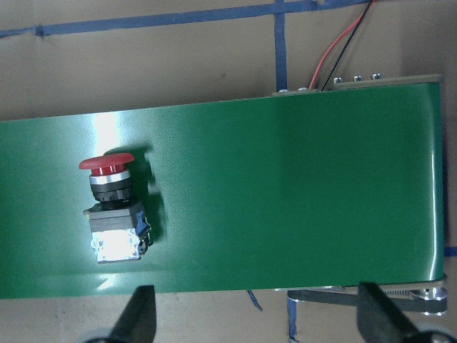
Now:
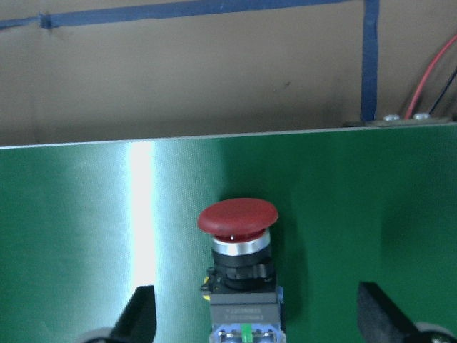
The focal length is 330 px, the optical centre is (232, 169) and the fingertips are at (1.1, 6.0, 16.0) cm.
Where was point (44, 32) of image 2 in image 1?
[38, 39]
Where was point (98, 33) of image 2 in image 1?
[80, 39]
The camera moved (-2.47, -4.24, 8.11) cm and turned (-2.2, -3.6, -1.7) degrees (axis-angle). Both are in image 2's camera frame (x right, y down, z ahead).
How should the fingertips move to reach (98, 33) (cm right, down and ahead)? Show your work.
Same point in image 1: (80, 39)
Lens distortion: small
With the camera's turn undone = (80, 39) rotated by (2.2, 3.6, 1.7) degrees = (106, 24)
Disparity in y = 24 − 33 = -9 px, too small to triangulate
Depth by eye ≈ 24.8 cm
Right of the camera = (x − centre x) × depth ÷ focal length = (98 − 232) × 24.8 ÷ 330 = -10.1 cm
Down from the camera = (y − centre y) × depth ÷ focal length = (33 − 169) × 24.8 ÷ 330 = -10.2 cm
From the fingertips = (right, down, depth) − fingertips = (-10.1, -10.2, 24.8) − (1.1, 6.0, 16.0) = (-11.2, -16.2, 8.8) cm
Between the fingers? no
